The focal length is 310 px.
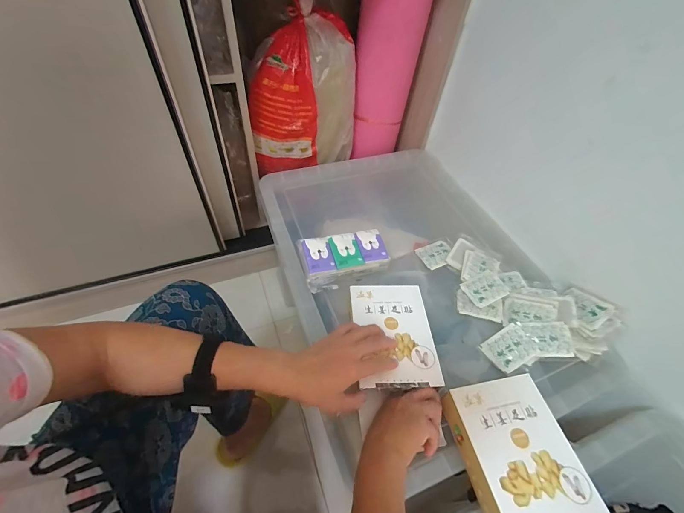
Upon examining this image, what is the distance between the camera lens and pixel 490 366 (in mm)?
516

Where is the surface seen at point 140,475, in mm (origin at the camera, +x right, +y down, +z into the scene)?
(-254, 277, 396)

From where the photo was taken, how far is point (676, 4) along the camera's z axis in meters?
0.618

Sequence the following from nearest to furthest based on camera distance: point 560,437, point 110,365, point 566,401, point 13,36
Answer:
point 110,365
point 560,437
point 566,401
point 13,36

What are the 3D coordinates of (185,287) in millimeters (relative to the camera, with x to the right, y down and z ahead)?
(-227, 45, 454)

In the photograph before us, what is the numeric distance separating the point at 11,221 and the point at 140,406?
28.77 inches

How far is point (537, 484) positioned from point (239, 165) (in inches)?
37.50

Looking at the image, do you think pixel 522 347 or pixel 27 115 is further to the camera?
pixel 27 115

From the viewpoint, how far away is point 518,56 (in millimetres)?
729

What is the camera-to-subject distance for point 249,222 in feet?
3.339

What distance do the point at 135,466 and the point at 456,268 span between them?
0.599 m

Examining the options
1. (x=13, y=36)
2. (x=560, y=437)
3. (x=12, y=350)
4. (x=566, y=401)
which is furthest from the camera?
(x=13, y=36)

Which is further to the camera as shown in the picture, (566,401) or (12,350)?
(566,401)

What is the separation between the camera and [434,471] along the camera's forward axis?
422 millimetres

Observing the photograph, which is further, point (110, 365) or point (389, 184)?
point (389, 184)

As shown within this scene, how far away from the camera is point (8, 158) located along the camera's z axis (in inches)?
27.81

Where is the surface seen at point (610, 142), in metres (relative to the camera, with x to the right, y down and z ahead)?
(0.621, -0.263, 0.725)

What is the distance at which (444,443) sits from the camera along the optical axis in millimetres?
434

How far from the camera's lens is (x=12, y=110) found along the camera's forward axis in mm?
644

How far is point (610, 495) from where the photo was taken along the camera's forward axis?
41.2 cm

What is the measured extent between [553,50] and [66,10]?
941mm

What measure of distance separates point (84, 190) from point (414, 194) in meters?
0.845

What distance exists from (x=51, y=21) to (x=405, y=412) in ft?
2.708
